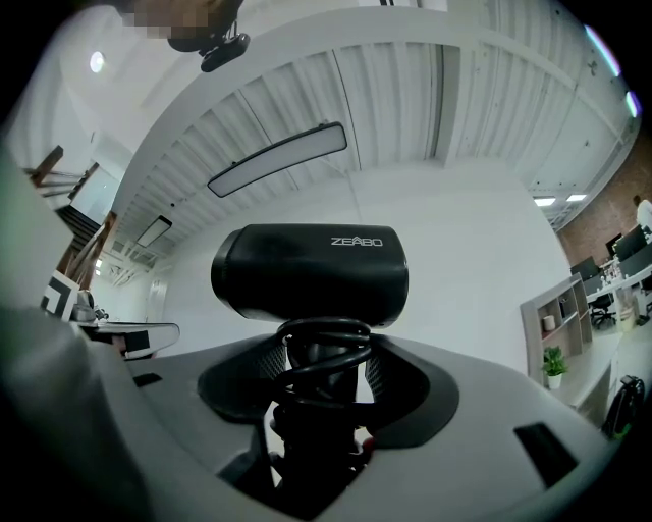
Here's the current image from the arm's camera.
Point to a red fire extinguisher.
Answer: I don't see any red fire extinguisher in this image.
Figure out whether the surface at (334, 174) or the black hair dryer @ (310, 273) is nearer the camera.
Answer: The black hair dryer @ (310, 273) is in front.
